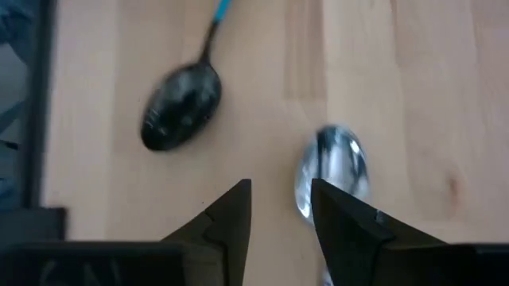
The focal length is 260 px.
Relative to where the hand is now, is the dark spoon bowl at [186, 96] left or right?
Left, no doubt.
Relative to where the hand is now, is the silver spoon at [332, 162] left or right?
Right, no doubt.
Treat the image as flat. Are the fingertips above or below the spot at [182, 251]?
In the image, the fingertips are above the spot at [182, 251].
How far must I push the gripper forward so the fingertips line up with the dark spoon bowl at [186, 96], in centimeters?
It's 4.7 cm.
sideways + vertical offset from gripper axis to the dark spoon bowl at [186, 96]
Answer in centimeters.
Shift 4.9 cm left and 3.0 cm up.
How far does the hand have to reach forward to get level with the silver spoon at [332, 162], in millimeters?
29 mm ahead.
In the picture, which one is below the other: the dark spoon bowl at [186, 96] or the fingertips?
The fingertips appear below the dark spoon bowl at [186, 96] in the picture.
